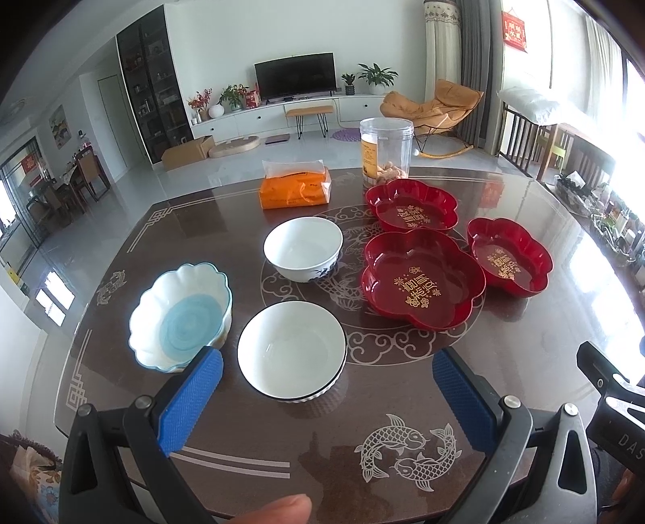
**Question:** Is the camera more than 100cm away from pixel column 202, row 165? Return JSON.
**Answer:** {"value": true}

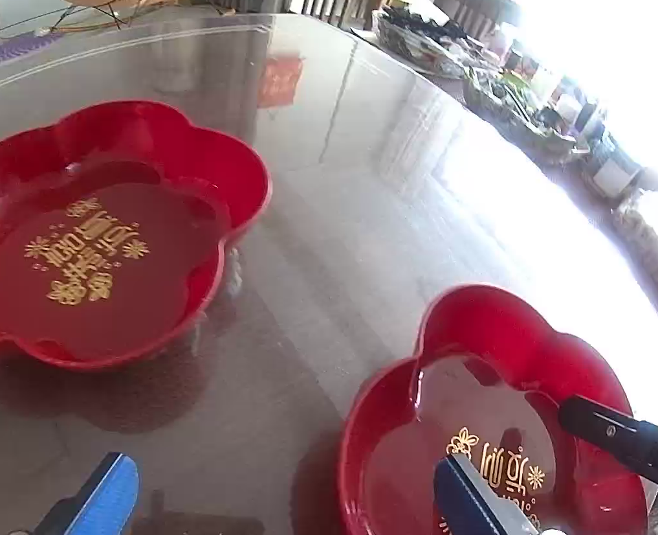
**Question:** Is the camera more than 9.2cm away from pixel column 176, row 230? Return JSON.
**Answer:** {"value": true}

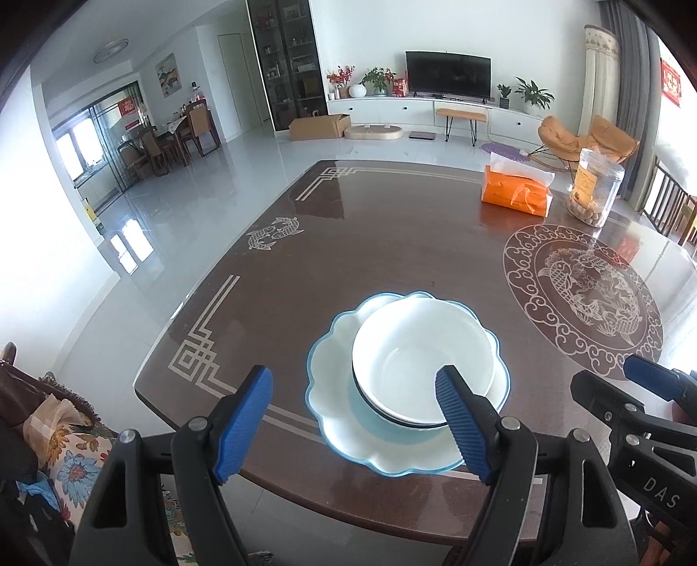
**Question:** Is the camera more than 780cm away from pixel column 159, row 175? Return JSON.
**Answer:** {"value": false}

